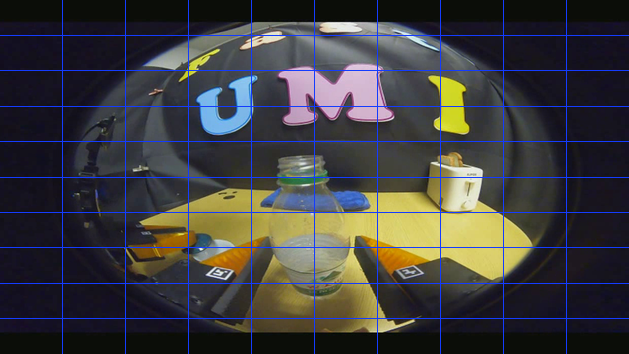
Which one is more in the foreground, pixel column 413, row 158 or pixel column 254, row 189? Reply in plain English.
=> That's pixel column 413, row 158.
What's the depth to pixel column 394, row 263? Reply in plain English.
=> It's roughly 0.080 meters from the lens.
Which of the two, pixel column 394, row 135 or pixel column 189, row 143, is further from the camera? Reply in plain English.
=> Pixel column 189, row 143.
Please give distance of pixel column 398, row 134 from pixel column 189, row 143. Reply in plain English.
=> 0.929 meters or so.
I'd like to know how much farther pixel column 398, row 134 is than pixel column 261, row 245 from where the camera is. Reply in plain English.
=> by 0.345 meters
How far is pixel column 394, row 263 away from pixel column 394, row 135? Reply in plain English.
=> Estimated: 0.509 meters.
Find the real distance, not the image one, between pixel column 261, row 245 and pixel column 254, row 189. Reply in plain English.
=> 0.585 meters
